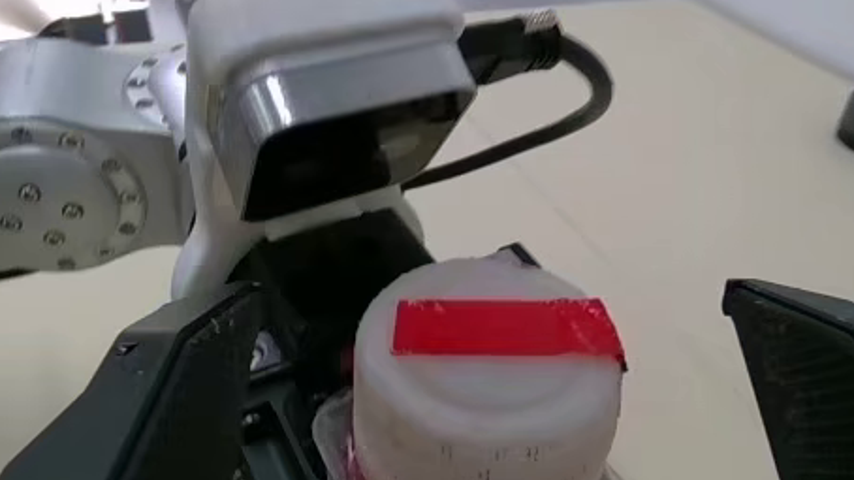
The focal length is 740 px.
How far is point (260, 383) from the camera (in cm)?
14.6
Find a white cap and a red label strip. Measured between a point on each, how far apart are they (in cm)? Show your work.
White cap: at (488, 450), depth ≈ 9.1 cm
Red label strip: at (441, 328), depth ≈ 10.1 cm
Gap in the image plane ≈ 1.5 cm
Depth gap = 10.1 − 9.1 = 1.0 cm
Distance = √(gap in the image plane² + depth gap²) = √(1.5² + 1.0²) = 1.8 cm
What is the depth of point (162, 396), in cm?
7.0
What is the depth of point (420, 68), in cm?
12.7
